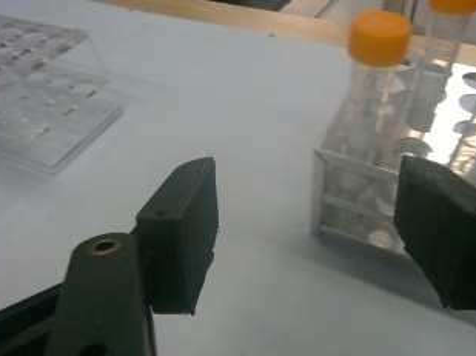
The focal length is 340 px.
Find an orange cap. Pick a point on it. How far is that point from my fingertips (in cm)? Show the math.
Where the fingertips would meet: at (309, 210), depth ≈ 11.2 cm
Orange cap: at (379, 36), depth ≈ 10.9 cm
Forward = object depth − fingertip depth = 10.9 − 11.2 = -0.3 cm
Right of the fingertips ≈ 2.3 cm
Down from the fingertips ≈ -5.7 cm
Straight-line distance = √(forward² + right² + down²) = √((-0.3)² + 2.3² + (-5.7)²) = 6.2 cm
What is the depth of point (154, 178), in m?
0.240
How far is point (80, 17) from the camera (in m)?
0.416
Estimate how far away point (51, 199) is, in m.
0.230
